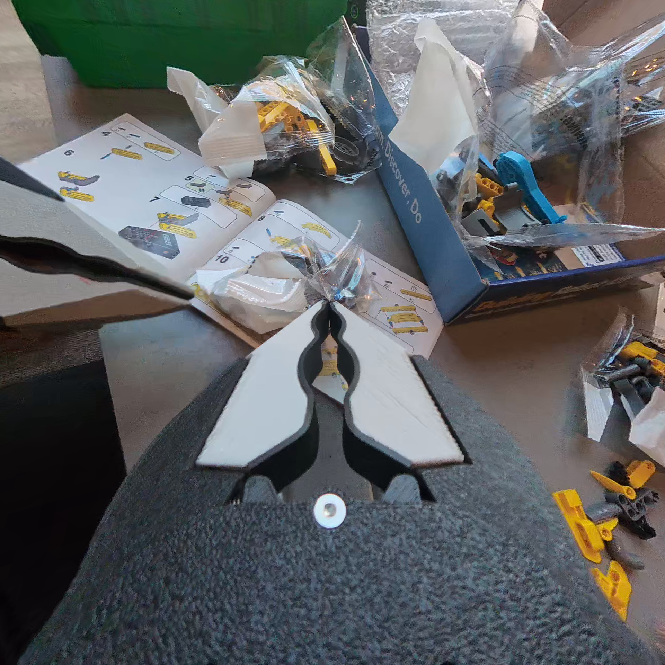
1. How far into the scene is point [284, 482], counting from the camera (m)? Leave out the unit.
0.072
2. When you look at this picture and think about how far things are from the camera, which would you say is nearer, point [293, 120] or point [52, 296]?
point [52, 296]
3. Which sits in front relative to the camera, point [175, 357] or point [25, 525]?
point [175, 357]
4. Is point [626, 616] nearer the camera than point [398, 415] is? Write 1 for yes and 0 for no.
0
